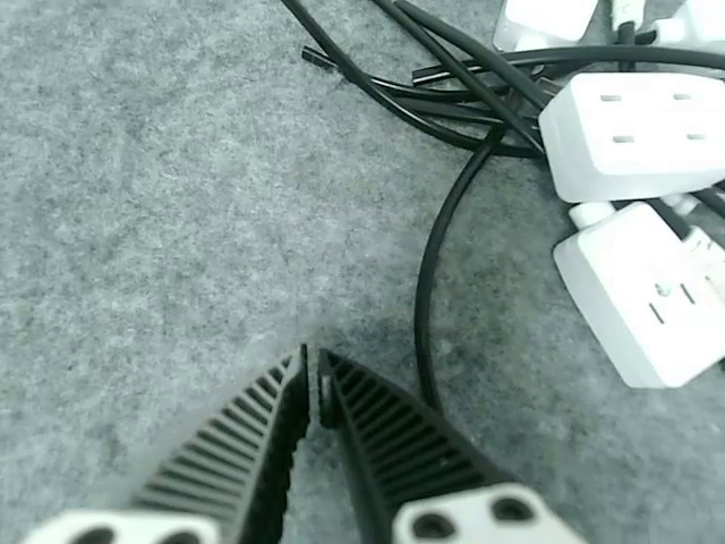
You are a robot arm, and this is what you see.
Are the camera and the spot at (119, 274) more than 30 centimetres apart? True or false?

false

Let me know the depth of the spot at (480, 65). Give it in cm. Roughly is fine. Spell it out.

sixteen centimetres

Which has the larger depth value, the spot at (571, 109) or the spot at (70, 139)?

the spot at (70, 139)

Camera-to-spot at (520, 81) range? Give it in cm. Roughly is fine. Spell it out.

fifteen centimetres

